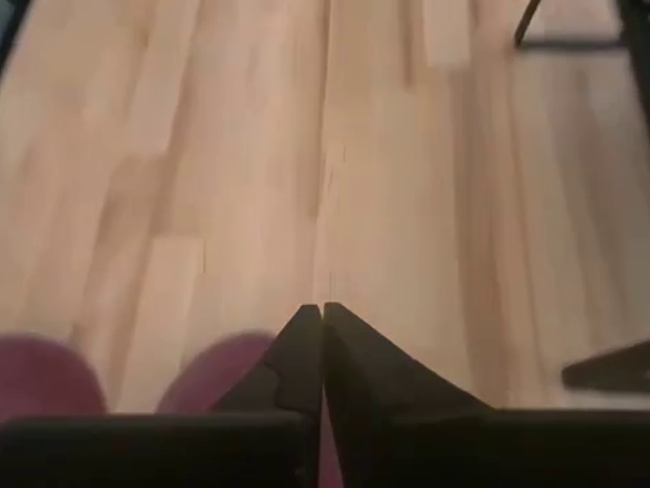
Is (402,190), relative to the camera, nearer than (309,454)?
No

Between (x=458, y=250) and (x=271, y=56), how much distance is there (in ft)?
0.845

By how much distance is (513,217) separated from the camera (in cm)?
37.2

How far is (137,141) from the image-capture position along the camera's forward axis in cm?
39.3

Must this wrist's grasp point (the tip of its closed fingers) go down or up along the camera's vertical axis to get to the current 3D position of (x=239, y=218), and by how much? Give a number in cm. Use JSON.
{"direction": "up", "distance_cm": 4.0}

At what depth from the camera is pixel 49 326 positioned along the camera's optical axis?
1.079ft

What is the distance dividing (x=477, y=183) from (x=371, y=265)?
11.7 centimetres

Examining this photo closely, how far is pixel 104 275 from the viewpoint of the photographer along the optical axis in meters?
0.345

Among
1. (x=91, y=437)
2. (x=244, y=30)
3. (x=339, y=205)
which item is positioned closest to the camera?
(x=91, y=437)

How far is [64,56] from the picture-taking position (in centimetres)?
43.4

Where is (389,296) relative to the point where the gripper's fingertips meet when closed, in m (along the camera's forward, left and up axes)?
(0.235, -0.049, -0.021)

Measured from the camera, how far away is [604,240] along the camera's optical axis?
366 millimetres

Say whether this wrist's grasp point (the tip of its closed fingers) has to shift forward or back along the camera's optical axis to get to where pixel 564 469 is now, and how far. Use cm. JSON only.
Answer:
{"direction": "back", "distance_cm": 7.2}

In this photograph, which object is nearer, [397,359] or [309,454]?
[309,454]

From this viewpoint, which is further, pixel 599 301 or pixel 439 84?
pixel 439 84

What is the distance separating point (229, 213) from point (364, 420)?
315mm

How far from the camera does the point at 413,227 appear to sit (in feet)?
1.203

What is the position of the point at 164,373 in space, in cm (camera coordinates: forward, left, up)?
(31.8, 12.1, -9.7)

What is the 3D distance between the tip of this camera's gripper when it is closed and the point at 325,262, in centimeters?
24.4

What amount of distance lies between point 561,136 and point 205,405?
0.366m

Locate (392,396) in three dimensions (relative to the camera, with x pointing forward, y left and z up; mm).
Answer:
(63, -9, -22)

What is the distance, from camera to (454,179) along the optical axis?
383 millimetres

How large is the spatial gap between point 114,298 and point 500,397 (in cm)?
30.1

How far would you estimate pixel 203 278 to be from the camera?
346 mm

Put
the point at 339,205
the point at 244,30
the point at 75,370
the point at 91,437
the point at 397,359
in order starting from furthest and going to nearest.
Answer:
the point at 244,30, the point at 339,205, the point at 75,370, the point at 397,359, the point at 91,437

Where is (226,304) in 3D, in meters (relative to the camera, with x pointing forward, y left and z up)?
(0.338, 0.078, -0.047)

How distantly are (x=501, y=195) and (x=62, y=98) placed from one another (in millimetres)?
422
